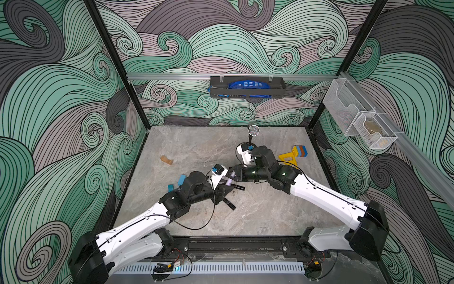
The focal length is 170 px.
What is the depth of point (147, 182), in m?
0.956
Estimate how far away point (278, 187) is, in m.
0.548
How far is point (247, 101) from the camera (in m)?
1.135
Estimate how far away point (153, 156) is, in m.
1.068
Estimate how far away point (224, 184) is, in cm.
71.5
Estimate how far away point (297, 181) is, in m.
0.520
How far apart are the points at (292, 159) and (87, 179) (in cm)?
104.8
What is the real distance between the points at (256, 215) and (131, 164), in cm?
79.4
